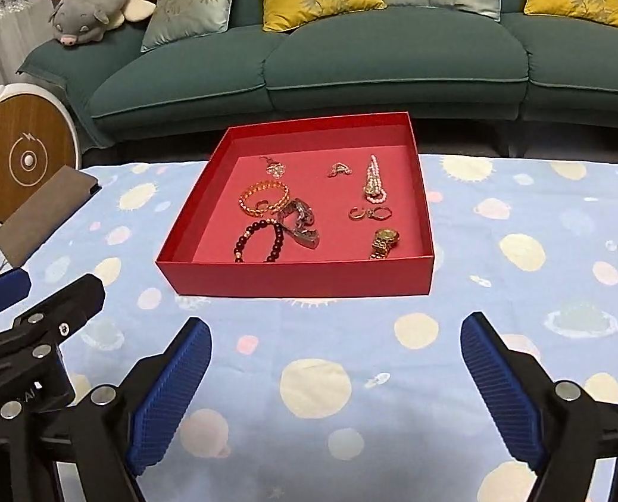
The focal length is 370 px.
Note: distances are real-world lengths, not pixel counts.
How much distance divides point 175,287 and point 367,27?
911 mm

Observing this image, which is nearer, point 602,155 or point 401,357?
point 401,357

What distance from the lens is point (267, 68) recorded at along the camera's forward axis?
2.934 feet

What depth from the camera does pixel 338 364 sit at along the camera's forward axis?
10.64 inches

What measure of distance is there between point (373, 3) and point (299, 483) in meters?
1.267

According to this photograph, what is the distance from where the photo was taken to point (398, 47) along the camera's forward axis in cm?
79.9

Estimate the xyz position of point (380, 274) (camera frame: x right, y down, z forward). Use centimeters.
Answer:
(5.5, 1.8, 27.9)

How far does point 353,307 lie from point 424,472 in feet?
0.484

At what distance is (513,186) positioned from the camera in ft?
1.186

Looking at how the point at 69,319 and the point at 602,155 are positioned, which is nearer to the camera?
the point at 69,319

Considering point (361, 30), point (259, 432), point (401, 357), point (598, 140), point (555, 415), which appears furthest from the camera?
point (598, 140)

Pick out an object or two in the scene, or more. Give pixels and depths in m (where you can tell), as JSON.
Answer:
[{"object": "dark bead bracelet", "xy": [262, 242]}, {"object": "gold watch", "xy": [384, 242], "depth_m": 0.322}, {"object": "amber bracelet", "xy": [263, 195]}, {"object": "red tray", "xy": [297, 278], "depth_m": 0.296}, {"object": "brown pouch", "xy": [41, 215], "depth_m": 0.483}]

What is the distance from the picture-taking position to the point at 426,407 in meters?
0.233

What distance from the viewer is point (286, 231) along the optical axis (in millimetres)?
374

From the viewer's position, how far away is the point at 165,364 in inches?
3.53

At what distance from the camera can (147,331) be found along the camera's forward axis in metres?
0.321

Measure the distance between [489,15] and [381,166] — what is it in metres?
0.946

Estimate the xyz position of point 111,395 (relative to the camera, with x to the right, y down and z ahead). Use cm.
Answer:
(-4.8, 3.6, 7.5)
